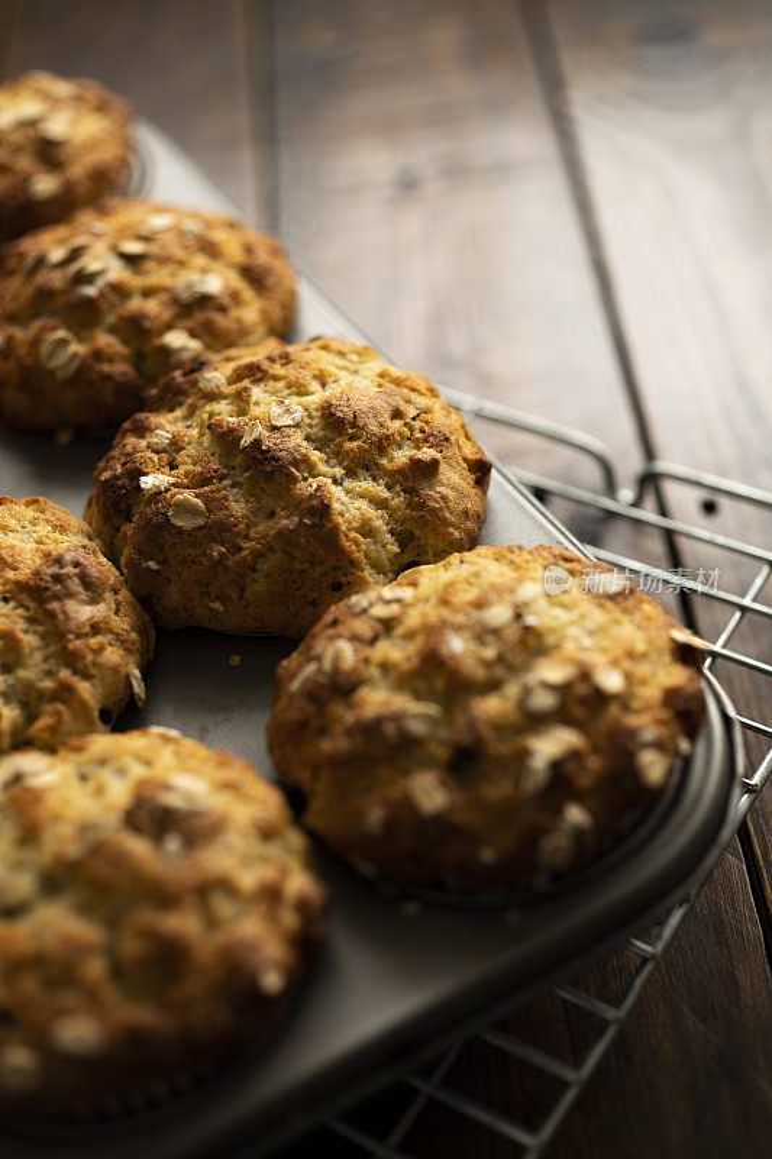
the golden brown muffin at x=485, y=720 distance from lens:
12 inches
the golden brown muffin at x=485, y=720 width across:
3 inches
